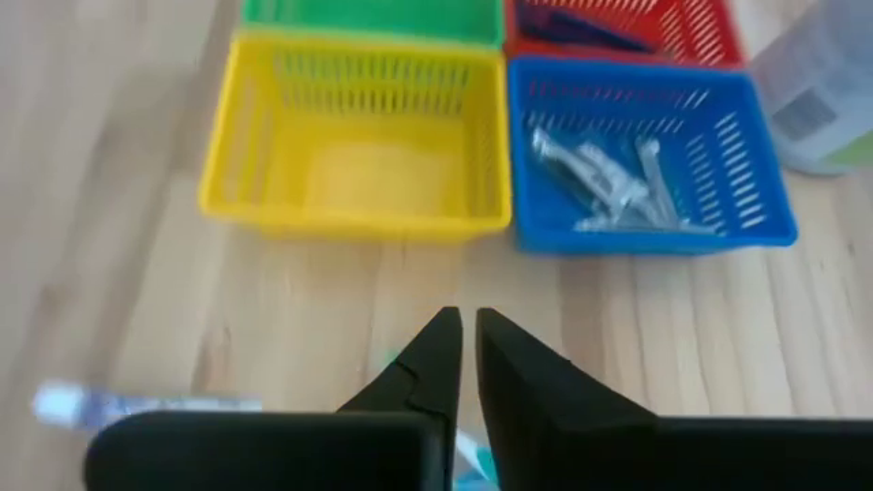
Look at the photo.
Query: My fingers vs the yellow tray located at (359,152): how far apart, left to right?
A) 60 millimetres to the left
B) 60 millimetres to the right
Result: A)
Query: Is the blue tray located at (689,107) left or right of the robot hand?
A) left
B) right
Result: B)
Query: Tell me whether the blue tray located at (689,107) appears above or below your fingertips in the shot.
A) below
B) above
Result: B)
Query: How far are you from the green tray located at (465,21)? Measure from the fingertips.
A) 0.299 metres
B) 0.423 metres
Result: A)
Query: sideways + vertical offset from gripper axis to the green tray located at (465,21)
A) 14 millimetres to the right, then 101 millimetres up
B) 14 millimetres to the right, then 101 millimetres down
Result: A)
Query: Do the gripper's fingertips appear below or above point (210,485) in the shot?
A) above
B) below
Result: A)
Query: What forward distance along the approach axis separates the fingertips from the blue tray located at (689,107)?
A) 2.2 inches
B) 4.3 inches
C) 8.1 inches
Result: C)
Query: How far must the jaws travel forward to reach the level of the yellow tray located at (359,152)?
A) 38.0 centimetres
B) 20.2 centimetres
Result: B)
